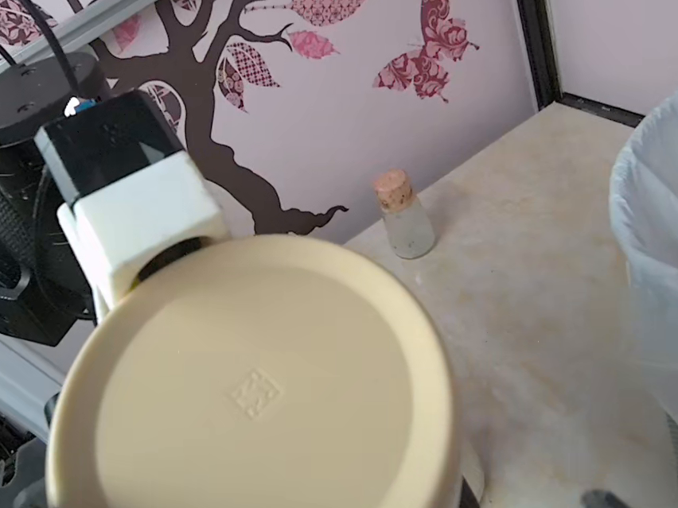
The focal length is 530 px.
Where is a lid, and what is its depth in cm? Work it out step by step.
Position in the image: (254, 470)
Edges: (49, 490), (456, 436)
Span in pixels = sqrt((456 - 49)^2 + (490 - 436)^2) = 411 px
Physical span: about 7.2 cm
Distance from the camera = focal length * physical span / span in pixels = 530 * 7.2 / 411 = 9.3 cm
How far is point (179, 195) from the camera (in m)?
0.126
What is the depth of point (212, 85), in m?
0.743
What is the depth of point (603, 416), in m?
0.496
